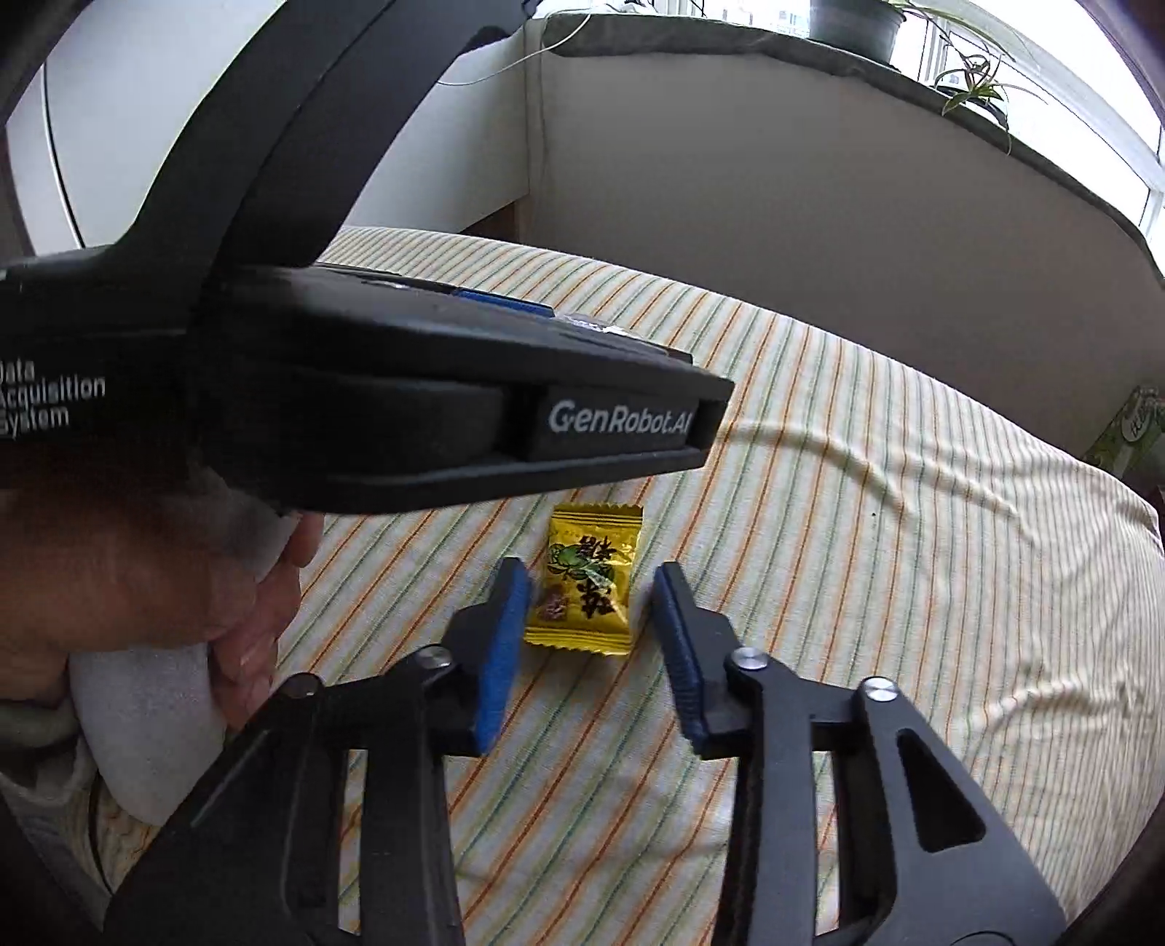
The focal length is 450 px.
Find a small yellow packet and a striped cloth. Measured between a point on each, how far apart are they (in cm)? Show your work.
Small yellow packet: pixel (580, 612), depth ≈ 11.1 cm
Striped cloth: pixel (867, 523), depth ≈ 13.4 cm
Offset across the image ≈ 10.1 cm
Depth offset = 13.4 - 11.1 = 2.3 cm
Straight-line distance = √(offset across the image² + depth offset²) = √(10.1² + 2.3²) = 10.4 cm
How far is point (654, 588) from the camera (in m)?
0.11
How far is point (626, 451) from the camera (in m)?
0.07
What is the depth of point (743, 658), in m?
0.08
